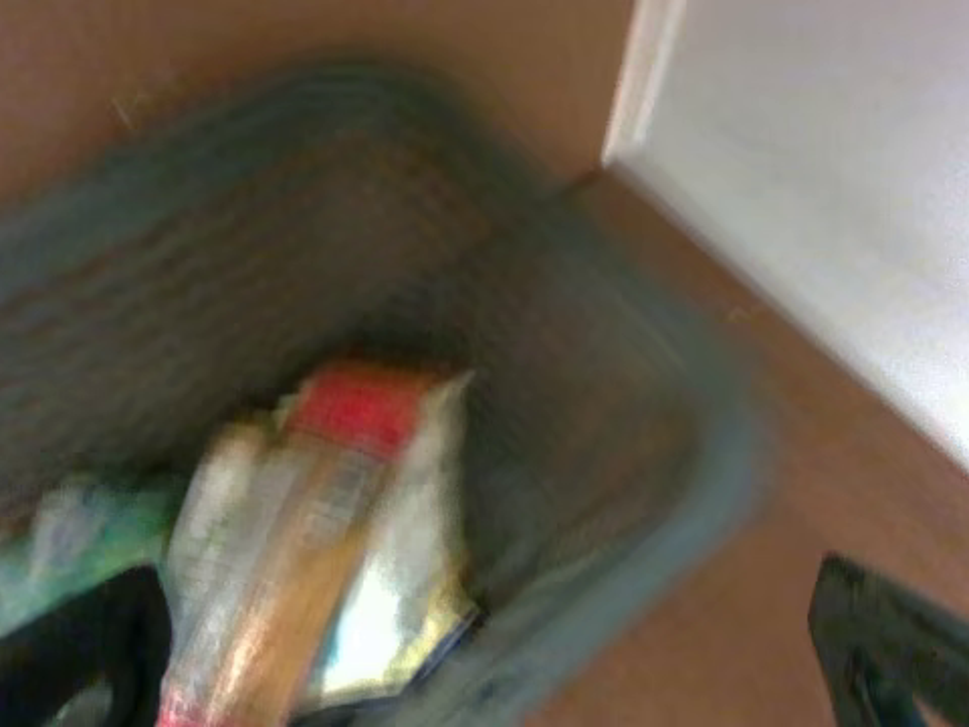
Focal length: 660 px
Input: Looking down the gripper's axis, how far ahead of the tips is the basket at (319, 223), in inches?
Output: About 12.5 in
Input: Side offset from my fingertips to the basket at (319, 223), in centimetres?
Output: Left: 10.4 cm
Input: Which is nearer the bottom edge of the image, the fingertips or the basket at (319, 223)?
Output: The fingertips
